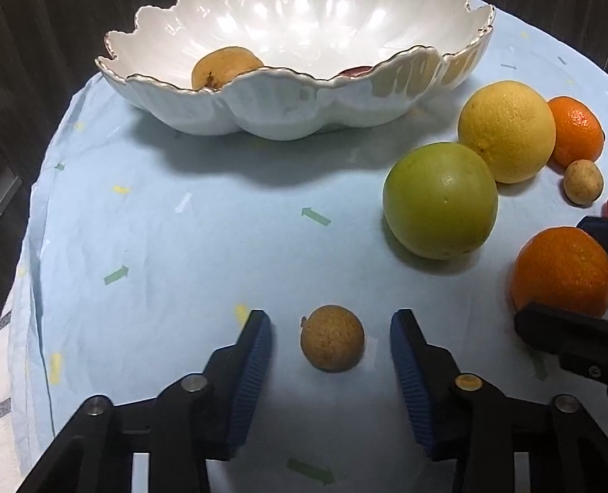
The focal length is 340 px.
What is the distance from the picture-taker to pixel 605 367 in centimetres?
6.5

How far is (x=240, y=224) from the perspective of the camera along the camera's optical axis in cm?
15.9

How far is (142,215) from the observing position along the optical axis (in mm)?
168

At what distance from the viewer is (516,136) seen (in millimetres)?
129

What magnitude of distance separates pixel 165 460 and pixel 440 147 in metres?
0.13

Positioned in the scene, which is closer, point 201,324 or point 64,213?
point 201,324

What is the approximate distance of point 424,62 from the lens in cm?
12.2

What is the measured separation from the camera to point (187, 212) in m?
0.17

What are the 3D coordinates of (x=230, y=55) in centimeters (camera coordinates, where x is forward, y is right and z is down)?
(18.5, -4.8, -11.7)

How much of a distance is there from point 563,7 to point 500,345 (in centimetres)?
62.7

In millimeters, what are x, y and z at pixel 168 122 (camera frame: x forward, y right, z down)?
(157, -70, -62)

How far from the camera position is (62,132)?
22.7 cm

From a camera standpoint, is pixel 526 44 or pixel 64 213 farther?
pixel 526 44

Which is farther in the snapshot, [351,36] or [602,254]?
[351,36]

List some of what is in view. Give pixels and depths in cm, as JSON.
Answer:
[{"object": "small brown longan", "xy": [333, 339], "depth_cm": 10.6}]

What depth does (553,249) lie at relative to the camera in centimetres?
9.9

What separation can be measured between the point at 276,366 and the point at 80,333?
0.09m
